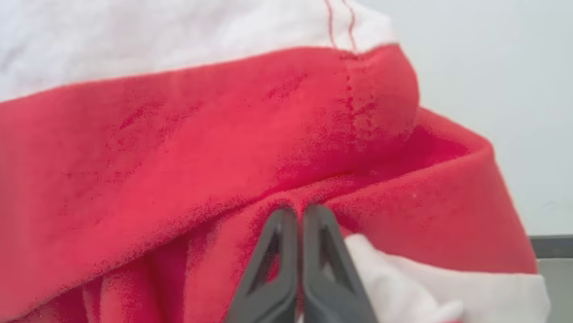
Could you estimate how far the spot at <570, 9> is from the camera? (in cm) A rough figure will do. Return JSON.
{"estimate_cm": 59}
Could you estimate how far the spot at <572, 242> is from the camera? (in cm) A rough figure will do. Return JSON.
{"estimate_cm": 72}
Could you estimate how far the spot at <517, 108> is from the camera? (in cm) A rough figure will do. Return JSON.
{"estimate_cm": 68}
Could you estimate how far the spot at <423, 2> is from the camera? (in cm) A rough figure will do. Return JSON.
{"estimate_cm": 69}
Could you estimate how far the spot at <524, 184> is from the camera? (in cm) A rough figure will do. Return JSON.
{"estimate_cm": 72}
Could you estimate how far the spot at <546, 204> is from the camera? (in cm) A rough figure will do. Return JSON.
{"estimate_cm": 72}
